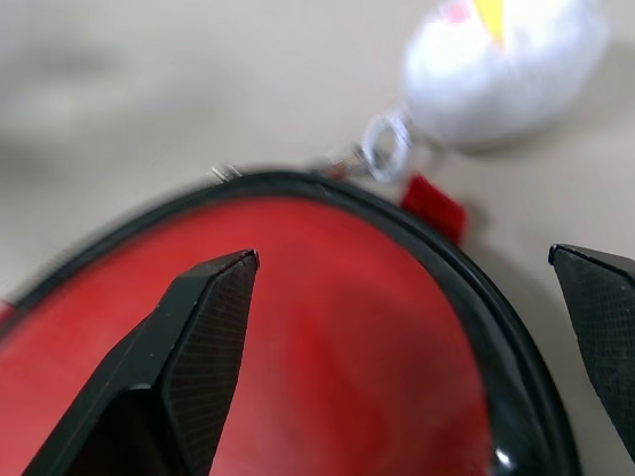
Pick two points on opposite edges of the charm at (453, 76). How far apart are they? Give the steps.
Physical span ≈ 5.1 cm
Opposite edges: (409, 42), (525, 131)
Span in the image = √((525 − 409)² + (131 − 42)²) = 146 px
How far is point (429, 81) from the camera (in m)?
0.150
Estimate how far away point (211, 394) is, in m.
0.074
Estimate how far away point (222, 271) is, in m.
0.083
